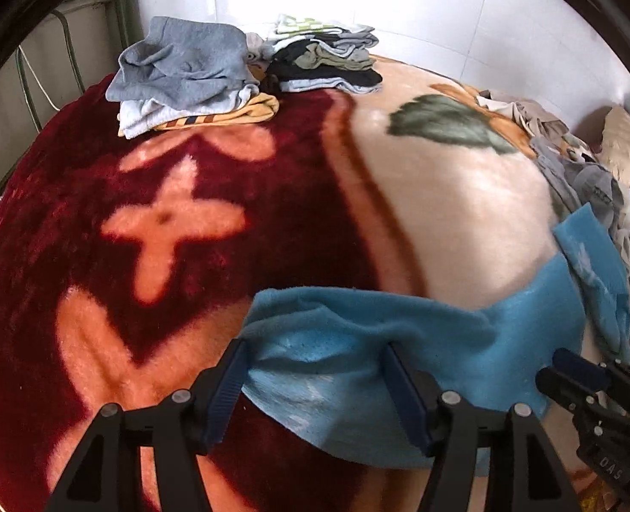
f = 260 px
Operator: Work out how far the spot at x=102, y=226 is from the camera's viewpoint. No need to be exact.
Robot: About 135 mm.
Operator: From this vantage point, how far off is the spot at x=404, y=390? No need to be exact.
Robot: About 83 mm.
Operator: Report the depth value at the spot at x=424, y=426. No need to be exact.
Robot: About 62 mm.
